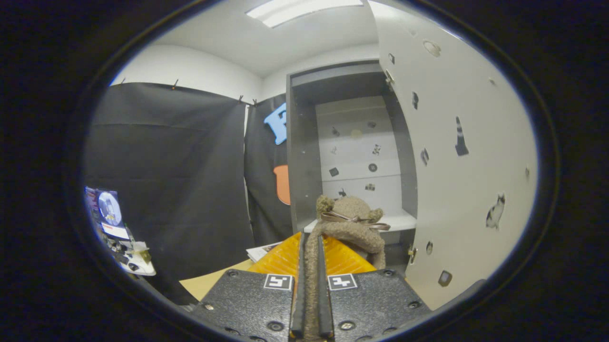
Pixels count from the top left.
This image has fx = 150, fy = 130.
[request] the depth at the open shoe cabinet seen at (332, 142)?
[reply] 0.691 m
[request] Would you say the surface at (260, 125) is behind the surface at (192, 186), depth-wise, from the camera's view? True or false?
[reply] true
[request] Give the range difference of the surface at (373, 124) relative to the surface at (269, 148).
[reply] -0.441 m
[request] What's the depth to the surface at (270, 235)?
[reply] 1.001 m
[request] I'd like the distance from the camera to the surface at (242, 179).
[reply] 1.092 m
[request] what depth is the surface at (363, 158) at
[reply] 0.634 m
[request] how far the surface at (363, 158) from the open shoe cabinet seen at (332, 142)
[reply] 0.166 m
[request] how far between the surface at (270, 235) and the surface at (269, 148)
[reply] 0.725 m
